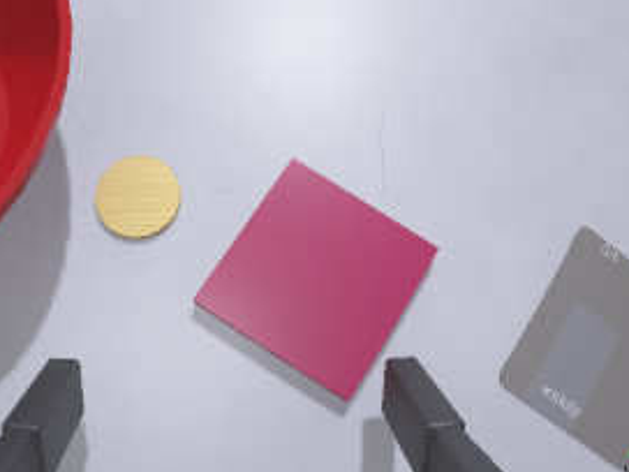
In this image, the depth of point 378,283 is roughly 15 centimetres.
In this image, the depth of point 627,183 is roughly 18 centimetres.
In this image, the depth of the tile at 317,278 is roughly 15 centimetres.
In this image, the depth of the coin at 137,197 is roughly 16 centimetres.
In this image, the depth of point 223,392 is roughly 15 centimetres.
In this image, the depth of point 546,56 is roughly 19 centimetres.
